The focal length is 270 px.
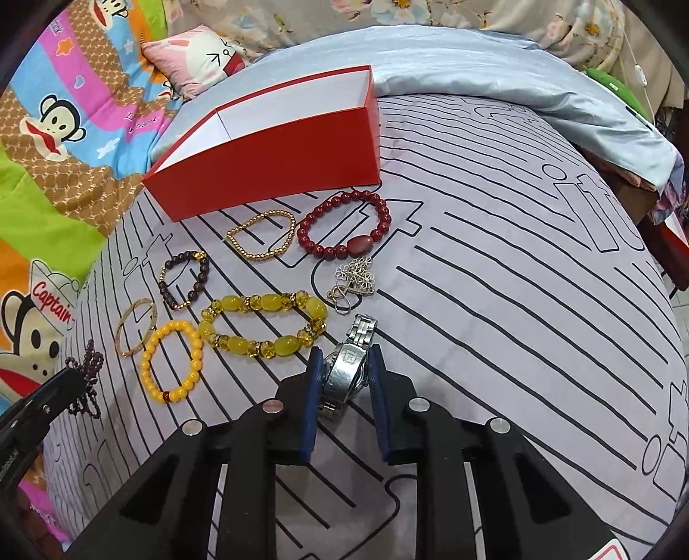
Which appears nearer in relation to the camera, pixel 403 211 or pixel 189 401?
pixel 189 401

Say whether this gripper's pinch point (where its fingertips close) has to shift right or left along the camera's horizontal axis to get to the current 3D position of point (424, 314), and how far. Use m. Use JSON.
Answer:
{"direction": "right", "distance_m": 0.040}

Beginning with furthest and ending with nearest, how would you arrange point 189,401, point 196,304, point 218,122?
point 218,122 → point 196,304 → point 189,401

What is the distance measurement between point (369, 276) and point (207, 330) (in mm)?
109

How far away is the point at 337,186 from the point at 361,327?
0.125 meters

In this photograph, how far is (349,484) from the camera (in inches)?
3.90

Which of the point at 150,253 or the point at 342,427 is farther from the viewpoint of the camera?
the point at 150,253

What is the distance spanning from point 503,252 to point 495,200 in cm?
4.9

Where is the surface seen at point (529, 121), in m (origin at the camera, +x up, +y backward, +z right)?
(0.218, -0.231, 0.237)

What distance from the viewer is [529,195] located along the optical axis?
0.161 metres

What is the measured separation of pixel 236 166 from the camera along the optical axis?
0.187m

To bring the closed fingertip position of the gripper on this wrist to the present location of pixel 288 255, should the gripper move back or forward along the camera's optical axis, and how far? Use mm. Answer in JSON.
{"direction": "forward", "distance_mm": 49}

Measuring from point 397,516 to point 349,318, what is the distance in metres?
0.107

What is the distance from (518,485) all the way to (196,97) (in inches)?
41.26

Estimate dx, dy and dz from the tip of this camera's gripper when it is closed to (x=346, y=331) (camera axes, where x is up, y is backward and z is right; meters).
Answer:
(0.014, -0.012, -0.001)

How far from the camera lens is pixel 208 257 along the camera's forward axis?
19.8 cm

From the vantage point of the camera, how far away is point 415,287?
0.478 feet

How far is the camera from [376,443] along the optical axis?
0.108 m

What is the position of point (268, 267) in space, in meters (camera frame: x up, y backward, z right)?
(0.015, -0.177, -0.053)

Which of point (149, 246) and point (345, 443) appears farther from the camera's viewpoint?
point (149, 246)

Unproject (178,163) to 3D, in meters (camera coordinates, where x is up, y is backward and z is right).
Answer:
(0.110, -0.179, -0.145)

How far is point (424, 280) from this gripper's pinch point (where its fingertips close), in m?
0.063

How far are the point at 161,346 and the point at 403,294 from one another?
0.176m

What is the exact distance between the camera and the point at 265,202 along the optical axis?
0.217 meters

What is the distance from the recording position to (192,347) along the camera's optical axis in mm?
158

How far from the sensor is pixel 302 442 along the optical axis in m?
0.066

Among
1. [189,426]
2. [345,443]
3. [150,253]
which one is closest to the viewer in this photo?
[189,426]
